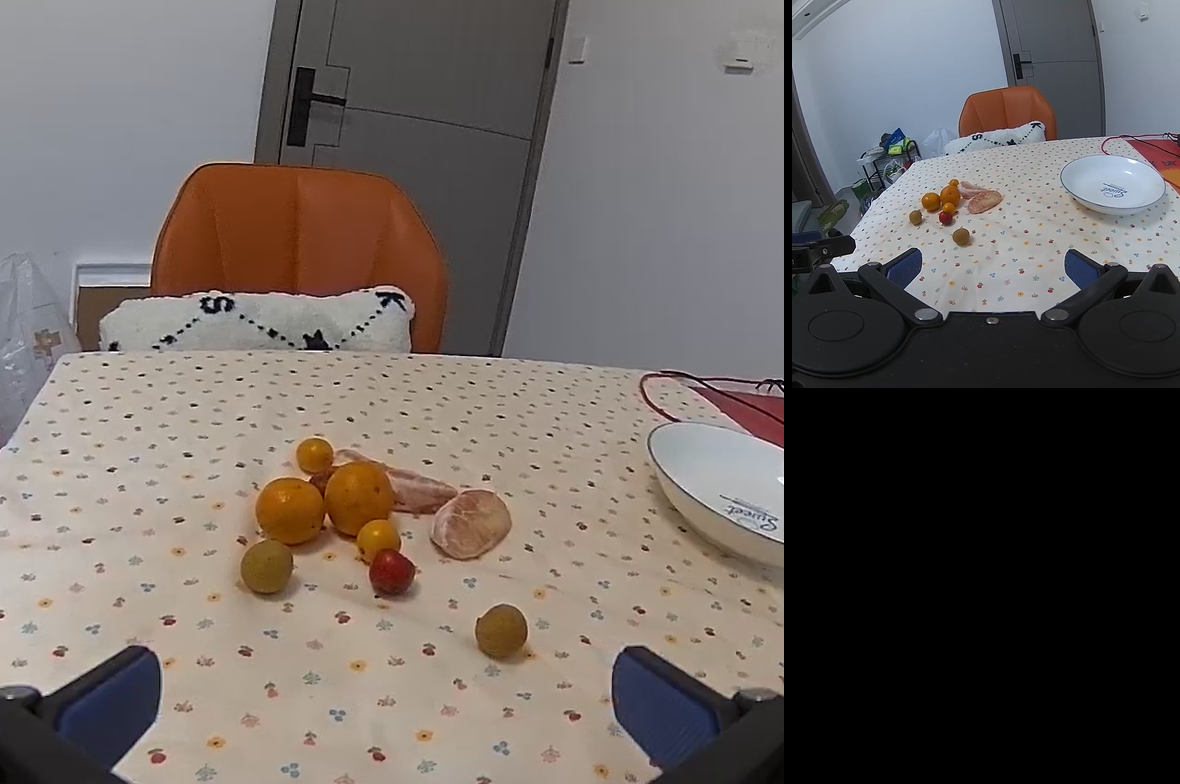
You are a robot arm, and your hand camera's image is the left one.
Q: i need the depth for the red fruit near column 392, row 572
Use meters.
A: From the lens, the red fruit near column 392, row 572 is about 0.345 meters away.
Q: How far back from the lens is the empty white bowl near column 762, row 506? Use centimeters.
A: The depth of the empty white bowl near column 762, row 506 is 51.1 centimeters.
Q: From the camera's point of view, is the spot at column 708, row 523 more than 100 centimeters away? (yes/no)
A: No
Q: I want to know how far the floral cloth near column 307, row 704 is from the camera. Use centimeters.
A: The depth of the floral cloth near column 307, row 704 is 26.9 centimeters.
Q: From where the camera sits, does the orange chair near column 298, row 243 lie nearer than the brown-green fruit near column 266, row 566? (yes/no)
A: No
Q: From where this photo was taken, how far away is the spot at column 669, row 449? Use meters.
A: The z-distance from the camera to the spot at column 669, row 449 is 0.532 meters.
